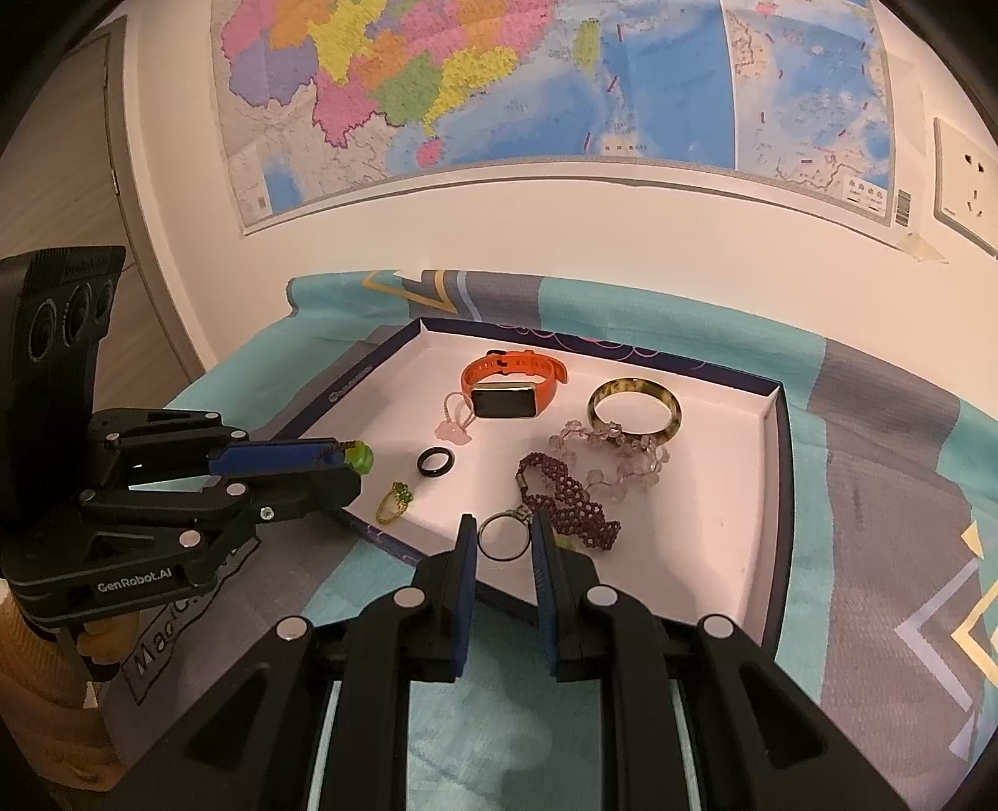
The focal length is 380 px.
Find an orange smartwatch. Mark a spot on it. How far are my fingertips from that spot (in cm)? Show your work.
Where the fingertips would meet: at (504, 535), depth ≈ 12.9 cm
Orange smartwatch: at (518, 398), depth ≈ 23.9 cm
Ahead = object depth − fingertip depth = 23.9 − 12.9 = 11.0 cm
Right of the fingertips ≈ 0.9 cm
Down from the fingertips ≈ -5.7 cm
Straight-line distance = √(ahead² + right² + down²) = √(11.0² + 0.9² + (-5.7)²) = 12.4 cm
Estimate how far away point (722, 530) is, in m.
0.168
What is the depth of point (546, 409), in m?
0.251
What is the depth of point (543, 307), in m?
0.328
